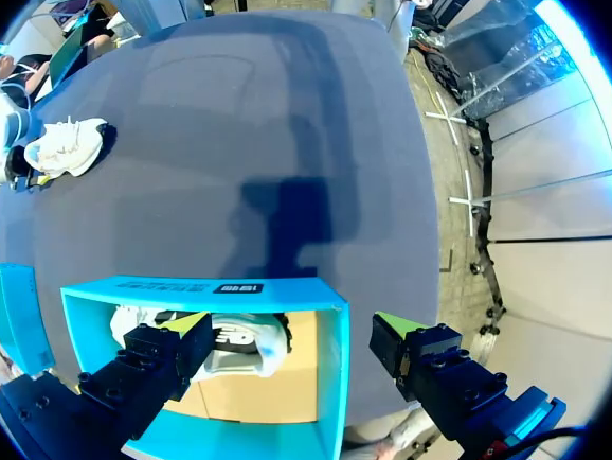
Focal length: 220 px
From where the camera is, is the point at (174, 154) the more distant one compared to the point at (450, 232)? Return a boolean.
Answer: False
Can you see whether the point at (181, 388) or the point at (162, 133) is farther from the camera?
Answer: point at (162, 133)
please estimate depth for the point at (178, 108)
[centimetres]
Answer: 32.2
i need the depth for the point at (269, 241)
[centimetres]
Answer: 33.0
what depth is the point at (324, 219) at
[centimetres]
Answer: 34.3
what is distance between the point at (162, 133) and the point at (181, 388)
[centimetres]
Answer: 40.8
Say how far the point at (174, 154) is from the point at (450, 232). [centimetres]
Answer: 148.4
